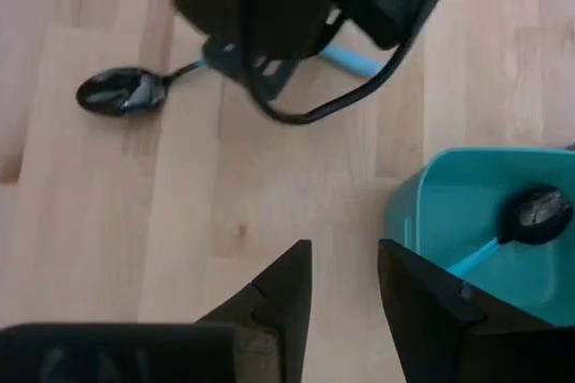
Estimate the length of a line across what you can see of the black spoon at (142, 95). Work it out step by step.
True span ≈ 3.6 cm
Endpoints: (140, 68), (144, 113)
Apparent span = √((144 - 140)² + (113 - 68)²) = 45 px
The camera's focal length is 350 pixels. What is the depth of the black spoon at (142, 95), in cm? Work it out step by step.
Distance from the camera = focal length × true span / apparent span = 350 × 3.6 / 45 = 28.0 cm
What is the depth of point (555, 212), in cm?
31.5
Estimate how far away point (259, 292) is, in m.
0.070
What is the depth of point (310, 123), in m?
0.309
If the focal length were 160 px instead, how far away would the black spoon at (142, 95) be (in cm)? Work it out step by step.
Distance from the camera = focal length × true span / apparent span = 160 × 3.6 / 45 = 12.8 cm
